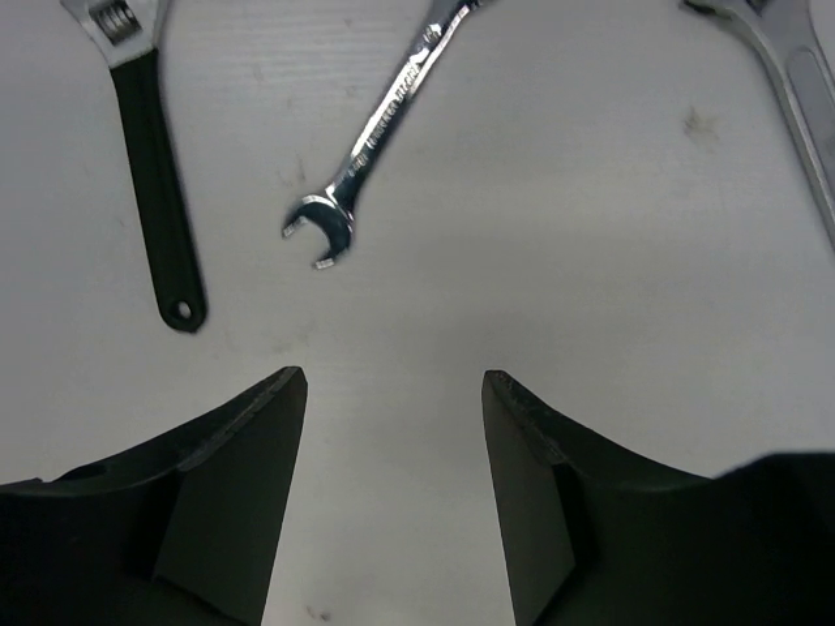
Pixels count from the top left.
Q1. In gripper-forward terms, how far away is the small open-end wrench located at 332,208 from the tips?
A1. 0.12 metres

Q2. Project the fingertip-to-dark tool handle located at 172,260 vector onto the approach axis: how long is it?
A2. 0.10 metres

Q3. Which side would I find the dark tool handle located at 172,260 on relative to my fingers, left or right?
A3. left

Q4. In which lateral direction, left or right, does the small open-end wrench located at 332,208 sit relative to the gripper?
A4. left

